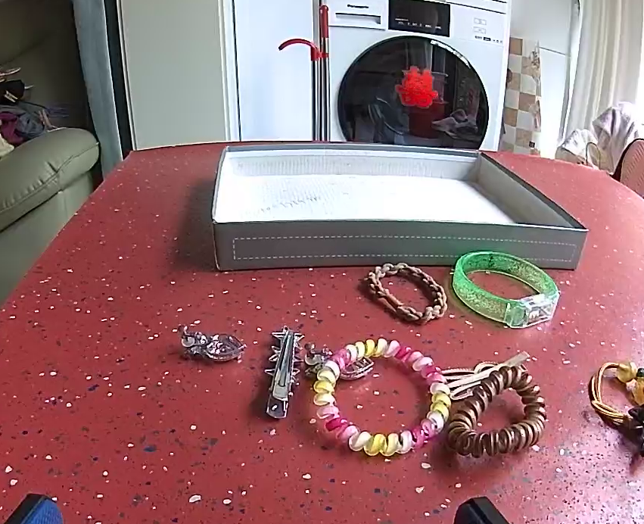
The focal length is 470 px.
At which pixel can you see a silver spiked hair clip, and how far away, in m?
[281,372], 0.213 m

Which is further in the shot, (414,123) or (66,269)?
(414,123)

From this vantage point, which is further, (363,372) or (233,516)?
(363,372)

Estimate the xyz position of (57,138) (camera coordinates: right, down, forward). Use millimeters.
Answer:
(-612, -330, 973)

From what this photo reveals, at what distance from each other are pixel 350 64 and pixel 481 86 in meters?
0.425

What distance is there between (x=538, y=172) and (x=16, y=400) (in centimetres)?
66.1

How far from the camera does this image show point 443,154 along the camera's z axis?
507 millimetres

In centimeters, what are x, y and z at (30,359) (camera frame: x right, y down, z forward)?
(-16.6, 5.0, 22.6)

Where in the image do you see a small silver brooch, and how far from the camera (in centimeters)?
(209,343), 23.1 centimeters

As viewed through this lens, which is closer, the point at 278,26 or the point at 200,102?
the point at 200,102

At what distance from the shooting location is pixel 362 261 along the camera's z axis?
320 mm

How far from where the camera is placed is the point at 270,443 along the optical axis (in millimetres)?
184

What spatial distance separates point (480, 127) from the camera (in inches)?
57.55

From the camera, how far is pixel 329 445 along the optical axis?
18.5 centimetres

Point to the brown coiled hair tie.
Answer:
[496,411]

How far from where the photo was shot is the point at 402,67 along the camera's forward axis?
4.477 feet

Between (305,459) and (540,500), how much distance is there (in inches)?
4.05

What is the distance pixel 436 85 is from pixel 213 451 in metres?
1.438

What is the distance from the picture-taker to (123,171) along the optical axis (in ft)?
1.758

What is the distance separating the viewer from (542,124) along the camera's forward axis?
1.553 metres
